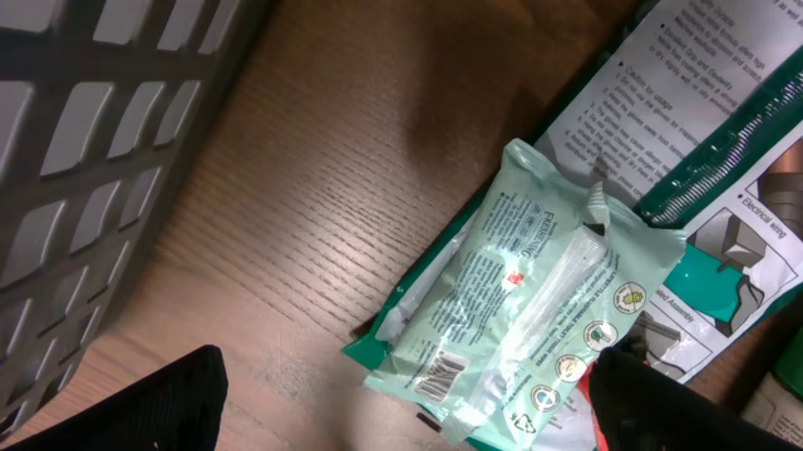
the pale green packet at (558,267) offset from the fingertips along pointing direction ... 2.6 in
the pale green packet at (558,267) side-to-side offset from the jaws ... Right 2.4 in
